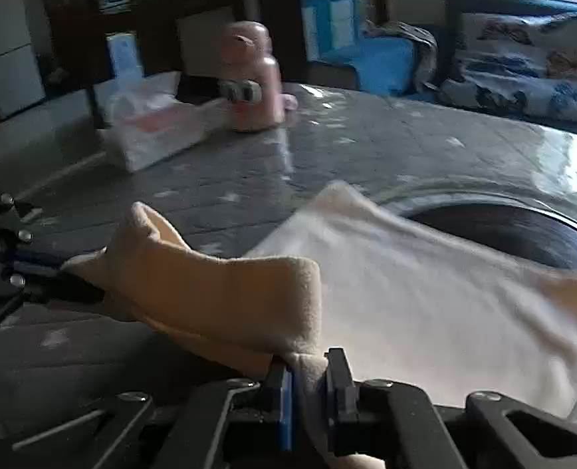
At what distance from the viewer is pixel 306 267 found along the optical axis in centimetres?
14.2

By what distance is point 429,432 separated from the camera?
2.93 inches

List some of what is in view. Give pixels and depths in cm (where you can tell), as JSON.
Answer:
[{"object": "round glass inset", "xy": [540, 233]}, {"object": "pink bottle", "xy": [250, 80], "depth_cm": 65.8}, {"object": "plastic bag", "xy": [154, 127], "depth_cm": 63.5}]

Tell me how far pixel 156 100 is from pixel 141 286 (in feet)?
1.769

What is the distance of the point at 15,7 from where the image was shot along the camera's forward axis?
378.3 centimetres

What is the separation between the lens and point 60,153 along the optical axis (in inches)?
117.85

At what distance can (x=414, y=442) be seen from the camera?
7.1cm

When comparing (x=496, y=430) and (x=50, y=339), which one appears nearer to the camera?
(x=496, y=430)

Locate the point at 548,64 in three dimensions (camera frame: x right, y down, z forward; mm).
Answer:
(945, -629, 1556)

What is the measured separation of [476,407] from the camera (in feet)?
0.271

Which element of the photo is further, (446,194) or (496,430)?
(446,194)

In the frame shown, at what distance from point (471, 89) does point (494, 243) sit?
4.620 feet

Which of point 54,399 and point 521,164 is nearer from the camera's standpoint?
point 54,399

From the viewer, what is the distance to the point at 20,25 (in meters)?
3.869

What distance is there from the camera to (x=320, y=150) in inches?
24.10

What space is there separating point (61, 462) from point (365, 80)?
164.0 centimetres

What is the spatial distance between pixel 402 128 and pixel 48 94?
4556mm

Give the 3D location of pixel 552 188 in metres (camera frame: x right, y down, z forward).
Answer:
(0.281, -0.050, 0.474)
